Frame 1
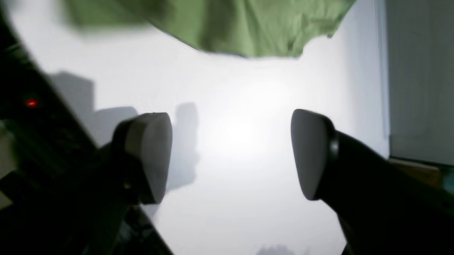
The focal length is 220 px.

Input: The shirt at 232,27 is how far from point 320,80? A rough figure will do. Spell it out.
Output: two hundred thirty-eight millimetres
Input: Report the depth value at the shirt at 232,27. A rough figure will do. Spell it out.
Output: two hundred forty-seven millimetres
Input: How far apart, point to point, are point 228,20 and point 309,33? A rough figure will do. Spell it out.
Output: one hundred seventy-nine millimetres
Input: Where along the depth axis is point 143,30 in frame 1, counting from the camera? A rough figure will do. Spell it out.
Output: one hundred eighty-six millimetres
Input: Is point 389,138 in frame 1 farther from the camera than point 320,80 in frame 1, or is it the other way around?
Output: point 389,138 in frame 1
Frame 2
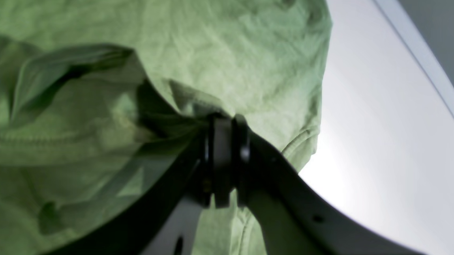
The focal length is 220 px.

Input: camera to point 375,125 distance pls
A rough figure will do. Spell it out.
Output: two hundred seventy-eight millimetres
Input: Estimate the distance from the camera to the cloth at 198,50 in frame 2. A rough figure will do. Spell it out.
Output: one hundred seventy-seven millimetres
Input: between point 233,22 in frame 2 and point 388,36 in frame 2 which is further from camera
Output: point 388,36 in frame 2
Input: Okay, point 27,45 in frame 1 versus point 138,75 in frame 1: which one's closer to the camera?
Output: point 27,45 in frame 1
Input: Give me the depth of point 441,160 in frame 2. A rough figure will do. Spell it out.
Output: three hundred fifty-three millimetres
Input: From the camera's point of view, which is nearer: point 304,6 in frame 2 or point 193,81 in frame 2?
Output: point 193,81 in frame 2
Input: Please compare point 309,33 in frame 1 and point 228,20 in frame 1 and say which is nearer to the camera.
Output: point 228,20 in frame 1
